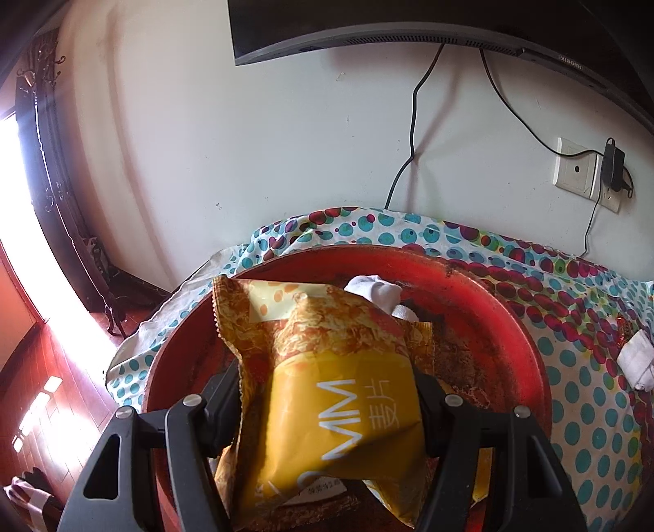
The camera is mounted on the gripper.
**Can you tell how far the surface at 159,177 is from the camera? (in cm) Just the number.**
65.3

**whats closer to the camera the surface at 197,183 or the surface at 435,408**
surface at 435,408

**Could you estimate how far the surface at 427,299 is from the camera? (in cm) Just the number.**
26.0

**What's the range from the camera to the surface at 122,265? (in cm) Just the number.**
140.9

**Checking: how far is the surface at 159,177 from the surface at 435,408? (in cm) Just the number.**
91.0

